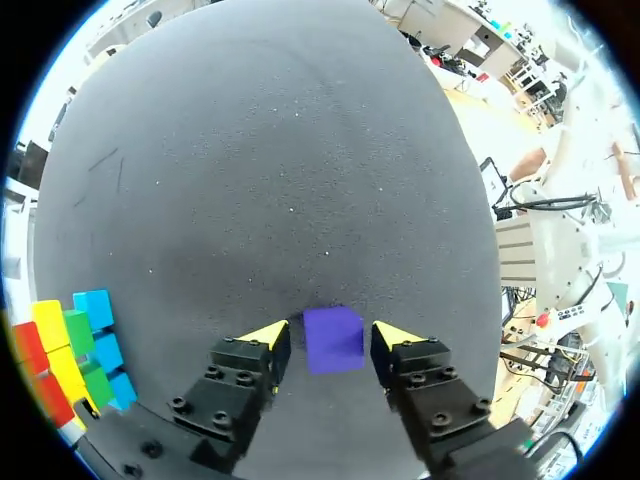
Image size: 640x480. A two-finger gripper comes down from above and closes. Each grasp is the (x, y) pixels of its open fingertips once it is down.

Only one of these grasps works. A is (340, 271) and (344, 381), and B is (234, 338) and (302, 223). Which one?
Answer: A

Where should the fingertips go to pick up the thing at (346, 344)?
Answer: [[285, 334], [368, 329]]

